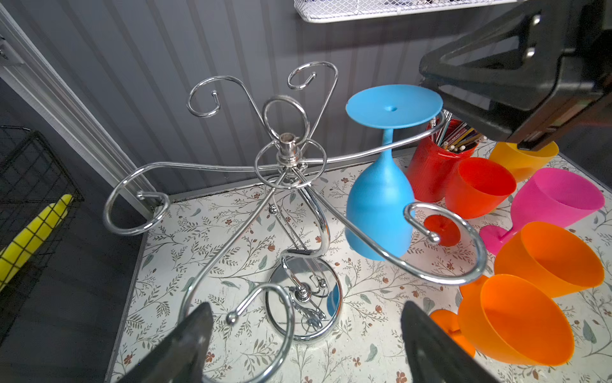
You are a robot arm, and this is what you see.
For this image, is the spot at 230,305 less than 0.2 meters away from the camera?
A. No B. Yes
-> A
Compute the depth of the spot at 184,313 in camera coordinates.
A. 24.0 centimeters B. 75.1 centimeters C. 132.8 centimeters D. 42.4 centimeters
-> A
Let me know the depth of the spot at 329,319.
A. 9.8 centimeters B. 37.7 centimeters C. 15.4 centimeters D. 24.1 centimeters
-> B
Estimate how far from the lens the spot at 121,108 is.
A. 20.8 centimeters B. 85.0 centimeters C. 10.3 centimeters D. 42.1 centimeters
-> D
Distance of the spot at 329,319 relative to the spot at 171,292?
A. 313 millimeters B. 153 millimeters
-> A
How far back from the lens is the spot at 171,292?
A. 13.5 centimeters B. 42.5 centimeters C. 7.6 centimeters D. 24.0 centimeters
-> B
